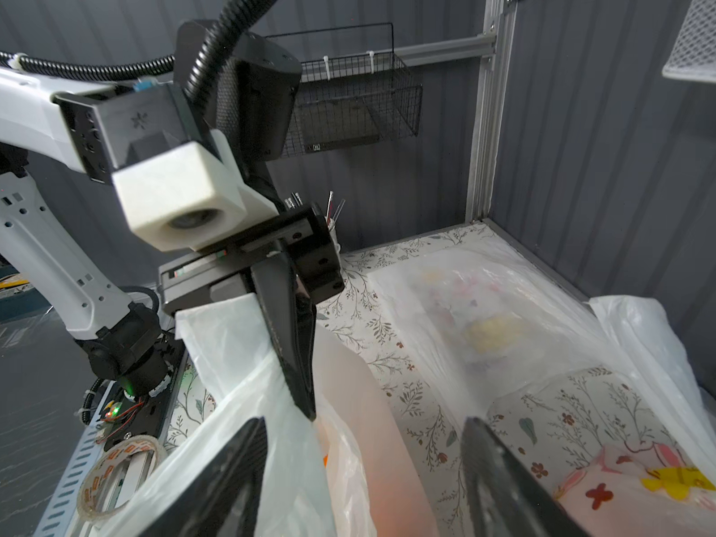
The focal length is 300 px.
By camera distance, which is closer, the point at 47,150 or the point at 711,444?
the point at 711,444

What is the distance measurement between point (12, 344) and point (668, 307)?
3.854 ft

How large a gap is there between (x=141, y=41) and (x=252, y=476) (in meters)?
0.689

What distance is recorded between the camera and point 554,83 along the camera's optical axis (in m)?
0.531

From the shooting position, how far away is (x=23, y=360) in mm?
597

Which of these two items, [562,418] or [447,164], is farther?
[447,164]

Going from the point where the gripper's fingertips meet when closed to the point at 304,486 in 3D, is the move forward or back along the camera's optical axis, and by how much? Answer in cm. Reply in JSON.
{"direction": "forward", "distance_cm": 3.6}

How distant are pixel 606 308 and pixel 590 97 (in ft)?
1.310

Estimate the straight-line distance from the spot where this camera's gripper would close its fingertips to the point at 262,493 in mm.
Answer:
56

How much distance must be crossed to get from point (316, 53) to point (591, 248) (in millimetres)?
616

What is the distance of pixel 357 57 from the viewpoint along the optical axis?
58.7cm

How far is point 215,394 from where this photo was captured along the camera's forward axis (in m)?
0.144

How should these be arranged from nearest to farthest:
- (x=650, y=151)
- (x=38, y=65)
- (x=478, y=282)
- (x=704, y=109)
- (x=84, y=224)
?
1. (x=38, y=65)
2. (x=704, y=109)
3. (x=650, y=151)
4. (x=478, y=282)
5. (x=84, y=224)

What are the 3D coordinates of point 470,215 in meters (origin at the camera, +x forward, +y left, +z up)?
(0.835, -0.317, 0.140)

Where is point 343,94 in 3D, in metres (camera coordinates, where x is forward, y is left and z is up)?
(0.611, 0.029, 0.332)

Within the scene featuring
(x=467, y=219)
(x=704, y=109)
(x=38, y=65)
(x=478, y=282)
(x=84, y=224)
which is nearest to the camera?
(x=38, y=65)

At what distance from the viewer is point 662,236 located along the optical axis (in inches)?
16.25

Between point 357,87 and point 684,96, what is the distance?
0.501 meters

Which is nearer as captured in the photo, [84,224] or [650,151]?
[650,151]

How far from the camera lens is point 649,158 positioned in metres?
0.407

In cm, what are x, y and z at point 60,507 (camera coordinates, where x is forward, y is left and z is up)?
(38.9, 36.8, -27.6)

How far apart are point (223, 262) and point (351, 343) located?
387 mm

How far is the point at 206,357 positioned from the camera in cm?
14.1

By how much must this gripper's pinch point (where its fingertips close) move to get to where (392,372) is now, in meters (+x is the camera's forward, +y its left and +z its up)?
(0.376, -0.050, -0.102)

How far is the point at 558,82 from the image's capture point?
0.522m

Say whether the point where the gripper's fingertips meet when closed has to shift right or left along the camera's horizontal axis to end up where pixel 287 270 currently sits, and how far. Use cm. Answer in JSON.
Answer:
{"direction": "left", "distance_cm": 4.1}

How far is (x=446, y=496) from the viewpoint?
13.43 inches
